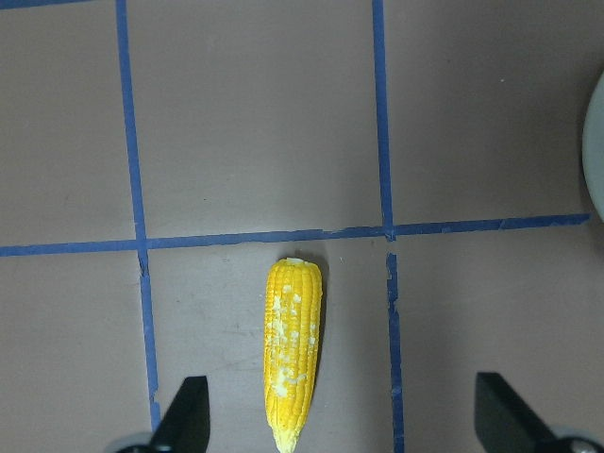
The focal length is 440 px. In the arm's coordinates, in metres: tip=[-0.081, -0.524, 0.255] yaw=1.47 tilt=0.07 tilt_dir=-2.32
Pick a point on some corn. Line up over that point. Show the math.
Corn: pixel (293, 311)
Spot straight below the gripper: (332, 270)
Offset right in the picture ≈ -0.034 m
Offset up in the picture ≈ -0.028 m
Picture right, in the arm's axes = (cos(yaw), sin(yaw)) = (cos(1.47), sin(1.47)) = (0.101, 0.995)
Picture up, in the arm's axes = (-sin(yaw), cos(yaw)) = (-0.995, 0.101)
Move = offset right × picture right + offset up × picture up = -0.034 × (0.101, 0.995) + (-0.028) × (-0.995, 0.101) = (0.024, -0.037) m
New position = tip + move = (-0.081, -0.524) + (0.024, -0.037) = (-0.057, -0.561) m
Distance to move = √(0.024² + (-0.037)²) = 0.044 m
Already lined up (within 0.02 m)? 0.044 ≥ 0.02, so no
